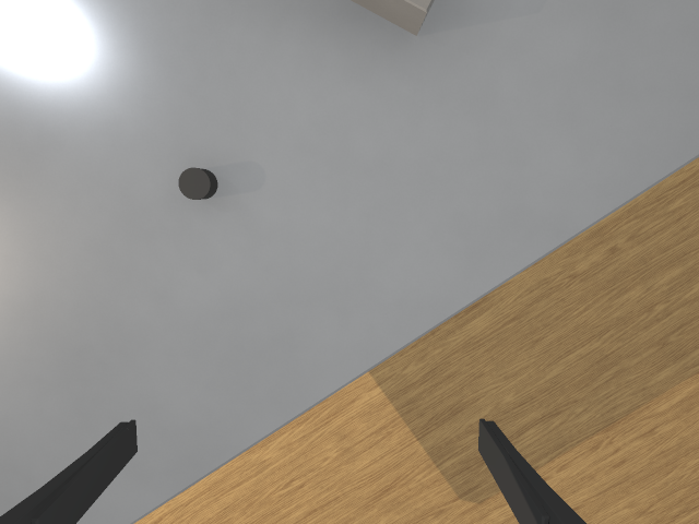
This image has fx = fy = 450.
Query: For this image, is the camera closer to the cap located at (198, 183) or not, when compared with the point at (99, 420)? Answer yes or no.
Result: yes
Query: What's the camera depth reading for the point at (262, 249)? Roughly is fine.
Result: 24 cm
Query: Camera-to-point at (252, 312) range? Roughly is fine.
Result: 24 cm
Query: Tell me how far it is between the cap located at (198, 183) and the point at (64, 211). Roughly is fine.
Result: 8 cm
